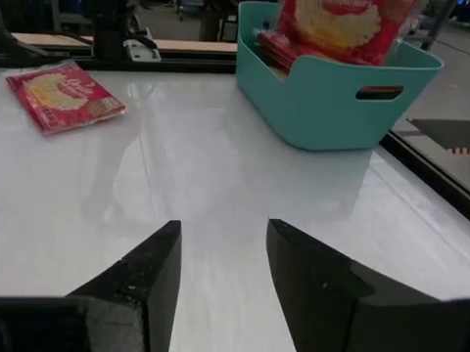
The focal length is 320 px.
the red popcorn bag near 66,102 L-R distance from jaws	left 0.171 m
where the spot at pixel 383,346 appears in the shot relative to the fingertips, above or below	below
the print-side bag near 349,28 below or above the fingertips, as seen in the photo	above
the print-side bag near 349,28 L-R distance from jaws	right 0.179 m
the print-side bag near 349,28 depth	0.381 m
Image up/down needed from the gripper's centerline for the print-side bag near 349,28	up
